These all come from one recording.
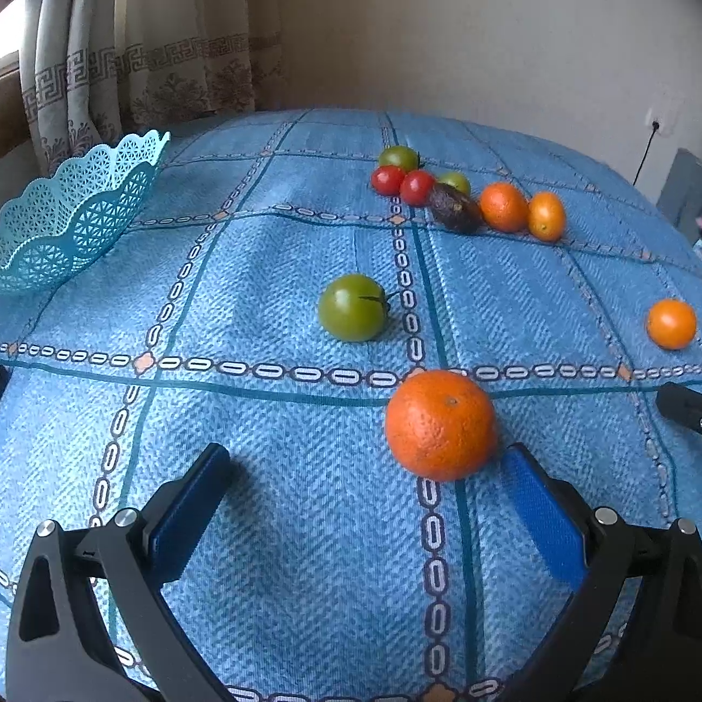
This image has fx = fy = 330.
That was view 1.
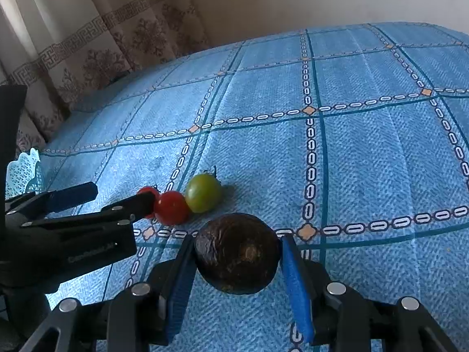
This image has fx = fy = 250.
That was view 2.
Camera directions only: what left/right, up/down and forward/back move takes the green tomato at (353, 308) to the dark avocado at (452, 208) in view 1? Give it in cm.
6.2 right, 7.7 up and 6.4 forward

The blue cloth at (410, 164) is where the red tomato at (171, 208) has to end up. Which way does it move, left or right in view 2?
right

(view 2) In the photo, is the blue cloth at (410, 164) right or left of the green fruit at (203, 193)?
right

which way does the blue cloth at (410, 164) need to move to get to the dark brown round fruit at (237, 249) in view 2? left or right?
left

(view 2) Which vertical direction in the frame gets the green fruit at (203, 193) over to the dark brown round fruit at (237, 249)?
down

